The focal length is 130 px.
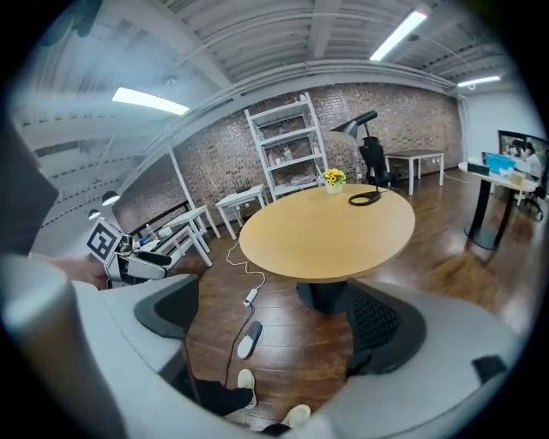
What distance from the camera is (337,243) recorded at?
47.8 cm

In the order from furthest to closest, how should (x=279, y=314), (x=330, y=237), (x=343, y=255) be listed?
(x=279, y=314) → (x=330, y=237) → (x=343, y=255)

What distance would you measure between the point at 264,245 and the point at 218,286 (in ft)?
4.67

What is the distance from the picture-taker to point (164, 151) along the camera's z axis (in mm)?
2986

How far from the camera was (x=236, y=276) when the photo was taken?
5.513 ft

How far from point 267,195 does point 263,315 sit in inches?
104.83

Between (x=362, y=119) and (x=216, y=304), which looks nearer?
(x=362, y=119)

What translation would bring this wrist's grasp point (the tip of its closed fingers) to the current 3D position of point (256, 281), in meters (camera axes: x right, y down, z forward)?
(-0.206, 0.754, 1.388)

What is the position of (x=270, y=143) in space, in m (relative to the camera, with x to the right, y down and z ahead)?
(-0.054, -1.468, 2.404)

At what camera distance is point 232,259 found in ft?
6.94

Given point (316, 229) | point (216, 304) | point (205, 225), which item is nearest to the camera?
point (316, 229)

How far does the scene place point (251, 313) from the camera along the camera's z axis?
3.581ft

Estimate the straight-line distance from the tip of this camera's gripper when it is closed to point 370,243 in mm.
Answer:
471

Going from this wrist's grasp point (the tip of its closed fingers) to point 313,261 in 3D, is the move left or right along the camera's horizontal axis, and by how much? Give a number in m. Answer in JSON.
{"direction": "right", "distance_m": 0.150}

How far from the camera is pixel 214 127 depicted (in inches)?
105.80

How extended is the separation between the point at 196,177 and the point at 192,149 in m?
0.80

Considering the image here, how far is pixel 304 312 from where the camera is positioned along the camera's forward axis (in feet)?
3.15

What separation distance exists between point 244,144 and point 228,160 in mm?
566

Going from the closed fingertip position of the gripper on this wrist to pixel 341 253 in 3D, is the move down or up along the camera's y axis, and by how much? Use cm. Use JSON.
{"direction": "down", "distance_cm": 7.8}

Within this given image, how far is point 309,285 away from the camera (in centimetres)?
80.6

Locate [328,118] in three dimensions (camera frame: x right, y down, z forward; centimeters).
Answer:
(125.7, -221.2, 238.6)

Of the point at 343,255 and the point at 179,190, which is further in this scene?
the point at 179,190

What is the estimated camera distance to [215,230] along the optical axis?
3.23 meters

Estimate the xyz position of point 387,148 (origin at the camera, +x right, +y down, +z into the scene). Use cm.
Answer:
(291.2, -173.5, 244.7)

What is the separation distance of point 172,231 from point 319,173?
2946 mm

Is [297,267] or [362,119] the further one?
[362,119]

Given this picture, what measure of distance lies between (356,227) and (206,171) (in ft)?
12.10
